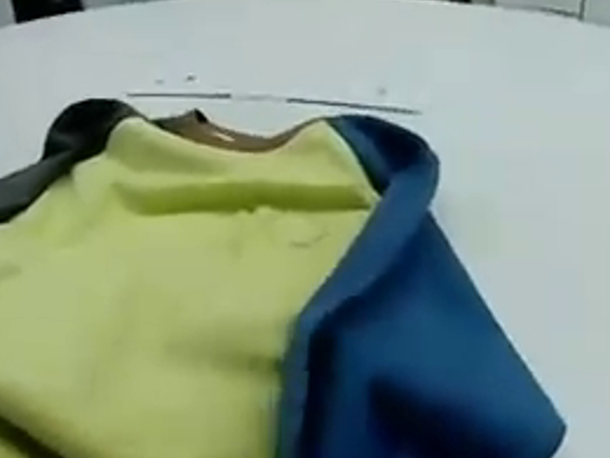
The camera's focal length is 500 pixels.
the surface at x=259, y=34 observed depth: 64.3 cm
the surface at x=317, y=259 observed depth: 23.5 cm
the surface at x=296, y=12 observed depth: 75.9 cm
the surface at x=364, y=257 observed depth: 19.2 cm
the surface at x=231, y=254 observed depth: 23.4 cm
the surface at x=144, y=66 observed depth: 55.9 cm
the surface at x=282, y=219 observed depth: 26.9 cm
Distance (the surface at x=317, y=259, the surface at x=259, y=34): 50.2 cm
